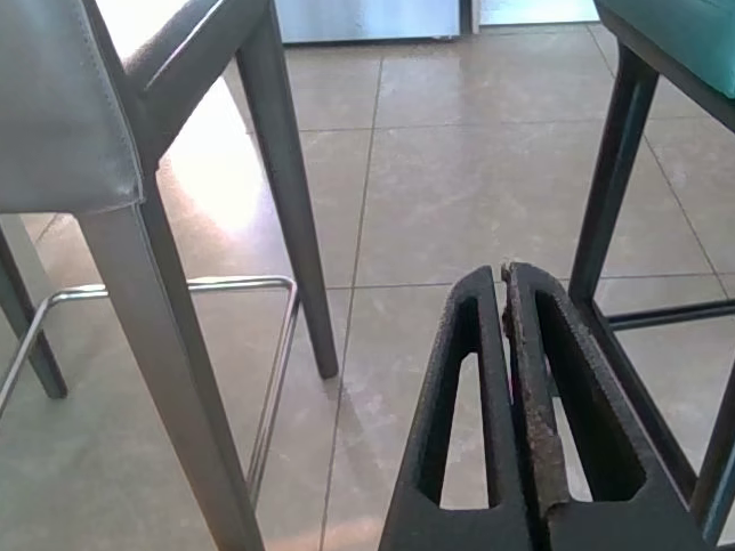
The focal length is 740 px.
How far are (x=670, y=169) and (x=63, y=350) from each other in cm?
118.2

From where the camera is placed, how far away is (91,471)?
97.8 centimetres

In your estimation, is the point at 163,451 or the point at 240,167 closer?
the point at 163,451

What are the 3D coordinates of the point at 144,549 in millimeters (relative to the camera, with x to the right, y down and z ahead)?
(-259, 323, 877)

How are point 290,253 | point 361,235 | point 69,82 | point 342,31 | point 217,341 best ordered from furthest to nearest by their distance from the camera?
1. point 342,31
2. point 361,235
3. point 217,341
4. point 290,253
5. point 69,82

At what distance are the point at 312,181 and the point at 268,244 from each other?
231 mm

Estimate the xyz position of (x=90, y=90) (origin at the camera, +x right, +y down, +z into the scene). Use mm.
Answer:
(-142, -95, 402)

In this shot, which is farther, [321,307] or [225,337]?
[225,337]

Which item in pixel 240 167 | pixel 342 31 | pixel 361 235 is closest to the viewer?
pixel 361 235

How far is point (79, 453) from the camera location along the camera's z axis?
1006 mm

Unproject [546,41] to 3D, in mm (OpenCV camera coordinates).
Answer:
(504, -654, 2045)

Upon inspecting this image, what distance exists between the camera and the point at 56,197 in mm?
438

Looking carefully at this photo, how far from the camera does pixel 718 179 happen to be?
1427mm

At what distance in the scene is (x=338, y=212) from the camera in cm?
144.4

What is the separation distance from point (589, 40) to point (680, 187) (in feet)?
2.601

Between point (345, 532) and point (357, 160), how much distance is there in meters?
0.924

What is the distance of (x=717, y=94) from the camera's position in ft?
1.541

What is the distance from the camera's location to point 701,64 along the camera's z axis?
474 mm

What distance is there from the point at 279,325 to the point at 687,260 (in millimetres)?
702

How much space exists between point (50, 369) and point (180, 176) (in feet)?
2.110

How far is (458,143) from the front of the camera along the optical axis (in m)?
1.624

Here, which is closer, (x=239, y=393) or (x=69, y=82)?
(x=69, y=82)

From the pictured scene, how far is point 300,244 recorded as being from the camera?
935 millimetres
